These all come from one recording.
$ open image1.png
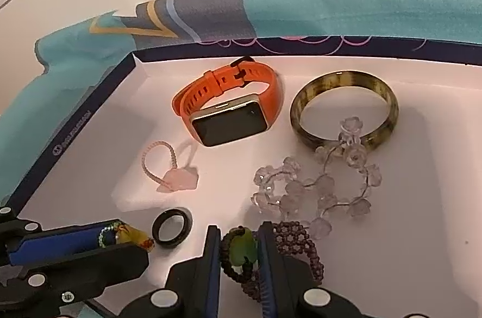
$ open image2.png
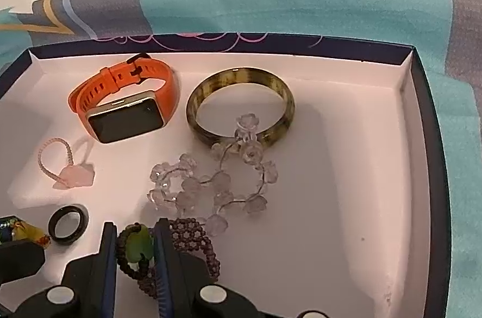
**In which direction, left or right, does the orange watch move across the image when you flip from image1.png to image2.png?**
left

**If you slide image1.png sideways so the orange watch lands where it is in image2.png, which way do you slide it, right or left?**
left

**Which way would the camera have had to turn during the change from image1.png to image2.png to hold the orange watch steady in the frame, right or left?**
left

